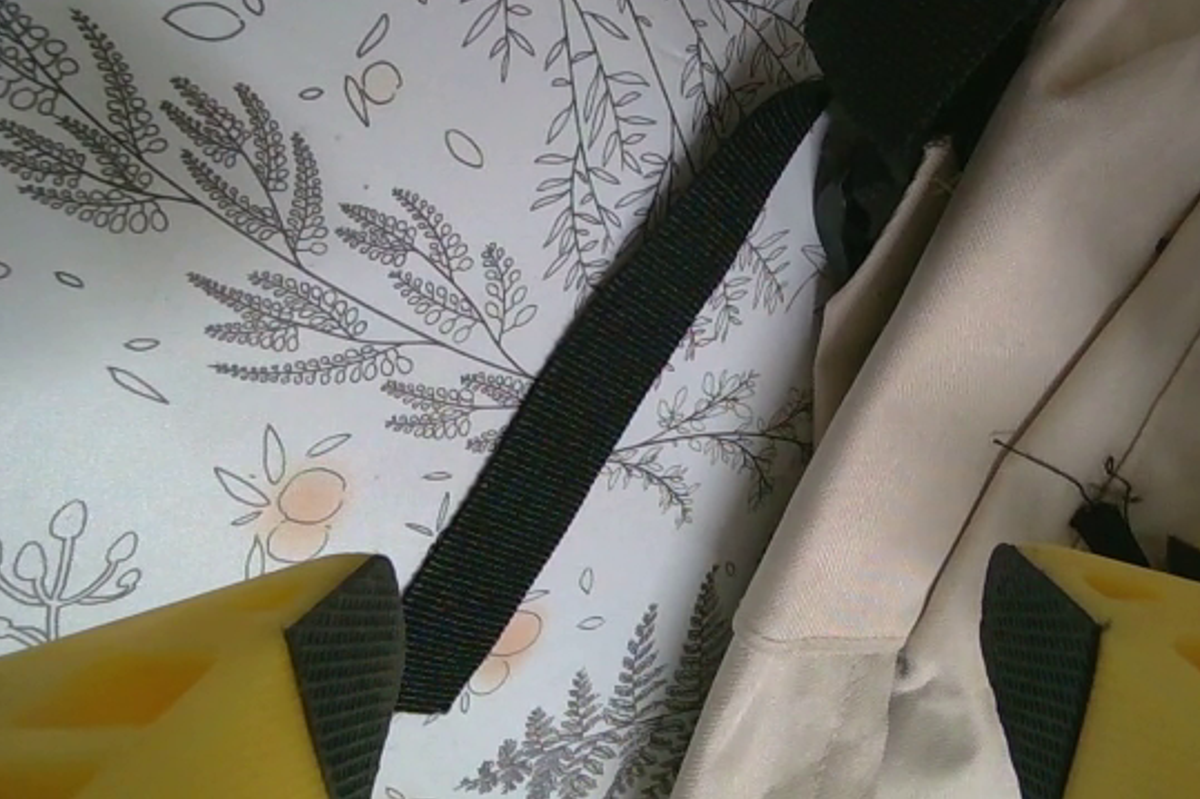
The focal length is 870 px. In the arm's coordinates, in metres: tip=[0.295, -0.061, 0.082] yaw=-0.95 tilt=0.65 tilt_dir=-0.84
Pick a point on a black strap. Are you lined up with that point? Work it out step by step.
Black strap: pixel (624, 381)
Where the gripper would land, going straight down: (438, 356)
Offset right in the image ≈ 0.035 m
Offset up in the image ≈ -0.016 m
Image right, in the arm's axes = (cos(yaw), sin(yaw)) = (cos(-0.95), sin(-0.95)) = (0.582, -0.813)
Image up, in the arm's axes = (-sin(yaw), cos(yaw)) = (0.813, 0.582)
Move = offset right * image right + offset up * image up = 0.035 * (0.582, -0.813) + (-0.016) * (0.813, 0.582) = (0.007, -0.038) m
Target = tip + move = (0.295, -0.061) + (0.007, -0.038) = (0.302, -0.099) m
Length of the move = sqrt(0.007^2 + (-0.038)^2) = 0.039 m
Lined up (within 0.02 m)? 0.039 >= 0.02, so no
